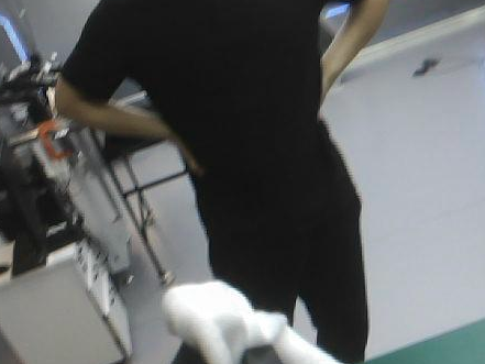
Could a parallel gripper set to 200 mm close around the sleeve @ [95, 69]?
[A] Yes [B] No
A
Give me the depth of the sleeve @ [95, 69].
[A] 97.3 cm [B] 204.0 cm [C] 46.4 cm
A
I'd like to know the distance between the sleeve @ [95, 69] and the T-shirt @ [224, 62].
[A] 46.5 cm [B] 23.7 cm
B
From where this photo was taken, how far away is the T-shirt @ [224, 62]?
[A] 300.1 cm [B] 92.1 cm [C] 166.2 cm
B
